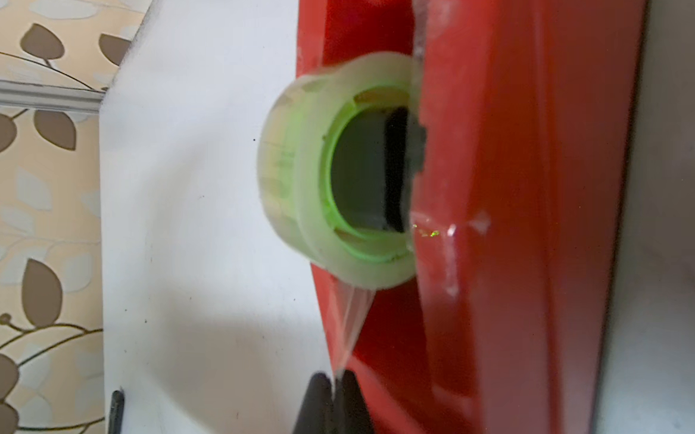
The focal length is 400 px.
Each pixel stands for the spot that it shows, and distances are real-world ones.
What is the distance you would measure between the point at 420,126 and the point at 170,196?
37.7 cm

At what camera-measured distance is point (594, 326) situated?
4.04 inches

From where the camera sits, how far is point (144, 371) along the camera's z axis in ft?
1.584

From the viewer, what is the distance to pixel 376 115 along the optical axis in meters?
0.076

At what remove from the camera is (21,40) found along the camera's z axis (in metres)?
0.536

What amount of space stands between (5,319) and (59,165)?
25.6 centimetres

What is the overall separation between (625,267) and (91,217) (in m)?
0.852

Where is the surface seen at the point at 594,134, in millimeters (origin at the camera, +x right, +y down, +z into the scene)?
(52, -17, 85)

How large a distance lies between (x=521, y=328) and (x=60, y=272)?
2.754 ft

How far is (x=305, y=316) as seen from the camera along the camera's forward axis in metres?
0.220

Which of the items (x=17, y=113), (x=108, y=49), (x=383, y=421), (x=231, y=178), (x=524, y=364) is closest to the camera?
(x=524, y=364)

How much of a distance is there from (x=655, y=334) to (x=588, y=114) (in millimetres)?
57

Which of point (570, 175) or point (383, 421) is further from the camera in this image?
point (383, 421)

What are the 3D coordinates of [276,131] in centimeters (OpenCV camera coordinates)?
(-1.5, -1.7, 8.0)

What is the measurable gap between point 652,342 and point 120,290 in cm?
63.3

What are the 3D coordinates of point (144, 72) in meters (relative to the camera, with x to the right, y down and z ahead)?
(-0.249, -0.167, 0.464)

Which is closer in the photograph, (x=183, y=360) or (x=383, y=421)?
(x=383, y=421)

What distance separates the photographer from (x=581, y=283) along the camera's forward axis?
9.3cm

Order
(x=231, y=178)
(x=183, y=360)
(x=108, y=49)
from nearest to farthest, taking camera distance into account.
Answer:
1. (x=231, y=178)
2. (x=183, y=360)
3. (x=108, y=49)

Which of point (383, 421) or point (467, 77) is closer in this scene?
point (467, 77)

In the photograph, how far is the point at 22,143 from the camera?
2.257ft

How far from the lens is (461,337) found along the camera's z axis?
0.076 metres

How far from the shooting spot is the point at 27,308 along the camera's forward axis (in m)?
0.680
